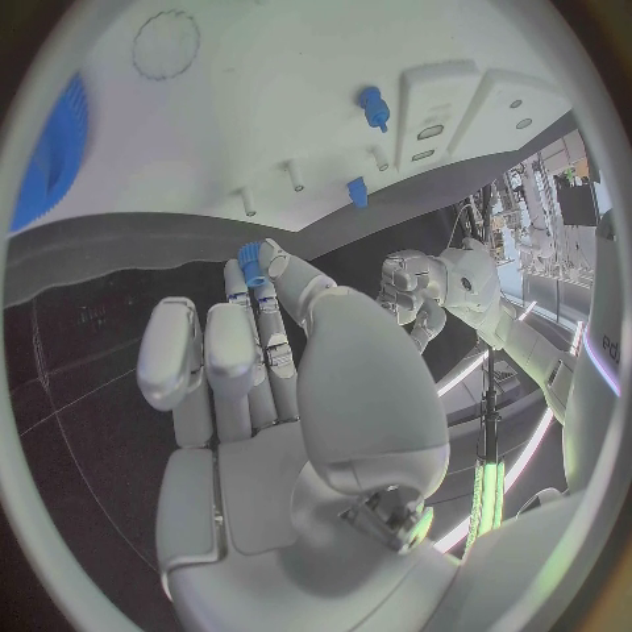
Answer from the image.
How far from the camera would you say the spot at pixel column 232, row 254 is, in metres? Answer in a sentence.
The camera is separated from the spot at pixel column 232, row 254 by 0.279 m.

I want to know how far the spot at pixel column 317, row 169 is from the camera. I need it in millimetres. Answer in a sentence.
Seen from the camera, the spot at pixel column 317, row 169 lies at a depth of 135 mm.

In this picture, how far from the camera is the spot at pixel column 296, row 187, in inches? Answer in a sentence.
The spot at pixel column 296, row 187 sits 4.7 in from the camera.

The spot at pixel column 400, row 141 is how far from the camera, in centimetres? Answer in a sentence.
From where the picture was taken, the spot at pixel column 400, row 141 is about 10.9 cm away.

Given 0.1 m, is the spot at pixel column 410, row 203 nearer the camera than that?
no

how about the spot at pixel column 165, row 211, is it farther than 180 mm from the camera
no

